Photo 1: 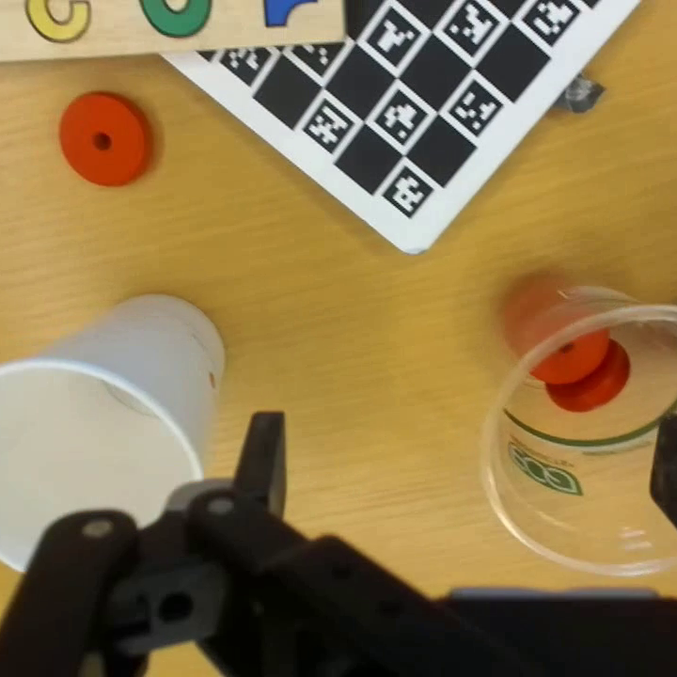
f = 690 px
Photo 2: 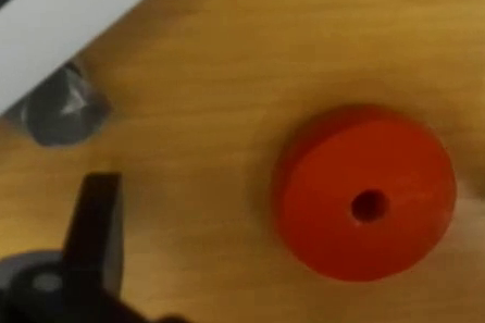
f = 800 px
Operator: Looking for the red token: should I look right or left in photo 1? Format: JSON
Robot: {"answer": "left"}
